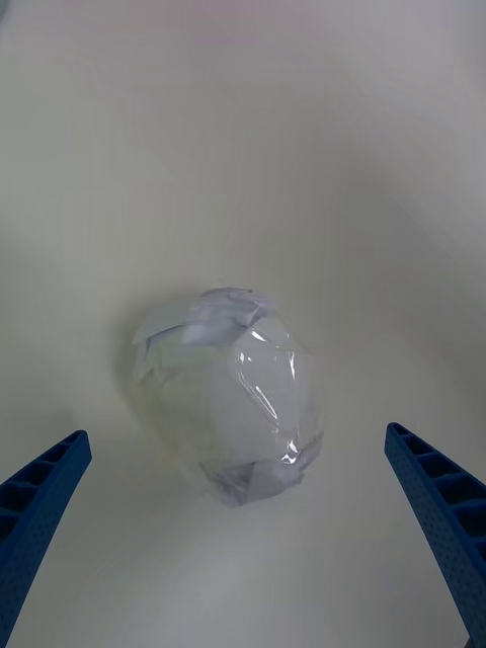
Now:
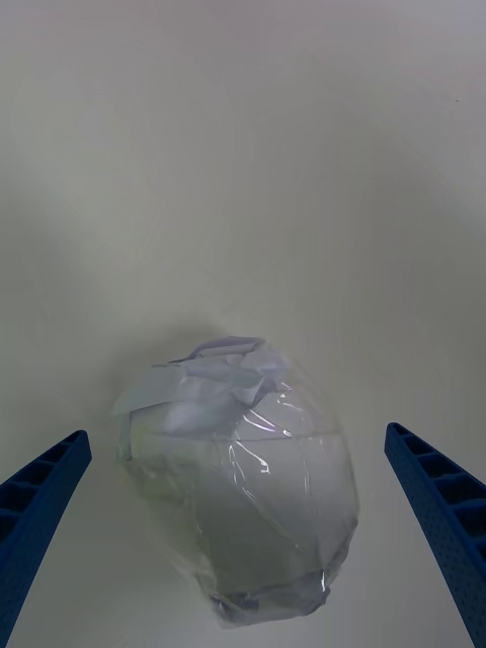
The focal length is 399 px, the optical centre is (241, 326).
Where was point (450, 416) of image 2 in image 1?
[403, 381]
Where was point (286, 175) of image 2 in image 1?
[271, 176]
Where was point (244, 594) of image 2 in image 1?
[241, 469]
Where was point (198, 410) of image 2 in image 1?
[208, 328]
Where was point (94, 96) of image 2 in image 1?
[115, 99]
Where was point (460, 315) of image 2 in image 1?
[412, 299]
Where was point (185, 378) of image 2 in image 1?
[197, 307]
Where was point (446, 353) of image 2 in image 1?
[400, 330]
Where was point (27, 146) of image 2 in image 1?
[58, 134]
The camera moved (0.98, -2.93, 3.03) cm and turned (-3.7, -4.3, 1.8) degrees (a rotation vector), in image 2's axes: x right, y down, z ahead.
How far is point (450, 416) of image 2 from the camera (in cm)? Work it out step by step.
In image 1: (403, 381)
Lens distortion: small
Corrected for the turn = (403, 381) rotated by (3.7, 4.3, -1.8) degrees = (439, 351)
Parallax in y = 351 - 416 = -65 px
Pixels from centre = 351 - 326 = 25 px
Depth = (focal length × move down - pixels from centre × move ahead) / parallax = (399 × (-2.93) - 25 × 3.03) / (-65) = (-1169.07 - 75.75) / (-65) = -1244.82 / (-65) = 19.2 cm
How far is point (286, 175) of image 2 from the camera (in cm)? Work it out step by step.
In image 1: (271, 176)
Lens distortion: small
Corrected for the turn = (271, 176) rotated by (3.7, 4.3, -1.8) degrees = (297, 143)
Parallax in y = 143 - 175 = -32 px
Pixels from centre = 143 - 326 = -183 px
Depth = (focal length × move down - pixels from centre × move ahead) / parallax = (399 × (-2.93) - (-183) × 3.03) / (-32) = (-1169.07 - (-554.49)) / (-32) = -614.58 / (-32) = 19.2 cm
